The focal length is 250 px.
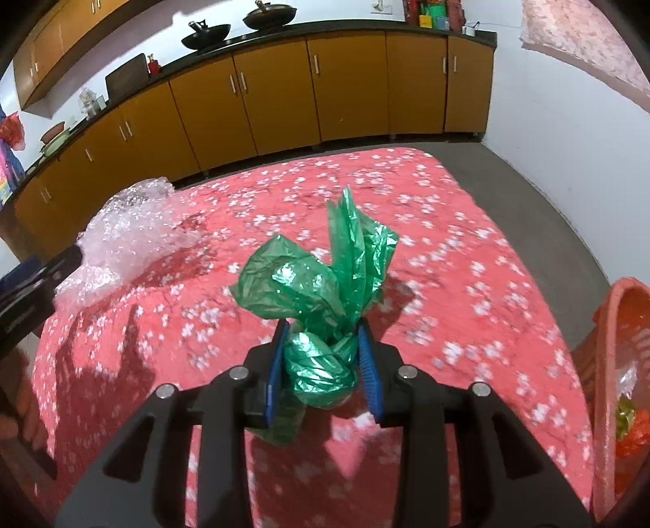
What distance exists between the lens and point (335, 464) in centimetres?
9.2

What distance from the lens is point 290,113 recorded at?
1.170m

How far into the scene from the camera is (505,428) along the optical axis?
0.146 ft

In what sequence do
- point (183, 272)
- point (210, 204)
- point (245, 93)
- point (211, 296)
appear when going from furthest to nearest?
point (245, 93) > point (210, 204) > point (183, 272) > point (211, 296)

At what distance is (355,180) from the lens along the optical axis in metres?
0.239

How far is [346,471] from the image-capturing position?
3.48 inches

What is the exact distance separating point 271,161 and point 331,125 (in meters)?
0.414

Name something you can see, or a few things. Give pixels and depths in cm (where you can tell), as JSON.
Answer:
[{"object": "orange basket", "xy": [609, 366]}, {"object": "bubble wrap", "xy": [122, 236], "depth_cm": 14.6}, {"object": "bedspread", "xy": [467, 244], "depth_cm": 16.8}, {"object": "knotted green plastic bag", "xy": [321, 280], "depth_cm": 10.3}]

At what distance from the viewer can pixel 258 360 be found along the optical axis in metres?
0.084

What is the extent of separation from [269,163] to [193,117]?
54.6 centimetres

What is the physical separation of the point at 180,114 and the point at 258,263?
146.0cm

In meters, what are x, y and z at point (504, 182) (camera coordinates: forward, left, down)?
(1.051, -0.988, -0.452)

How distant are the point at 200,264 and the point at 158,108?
1.422 m

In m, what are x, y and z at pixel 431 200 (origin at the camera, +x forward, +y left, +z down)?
(0.206, -0.097, -0.059)

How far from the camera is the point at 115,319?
16.1 centimetres

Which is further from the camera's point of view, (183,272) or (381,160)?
(381,160)

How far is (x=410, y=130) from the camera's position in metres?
1.308

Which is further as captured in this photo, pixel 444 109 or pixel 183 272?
pixel 444 109
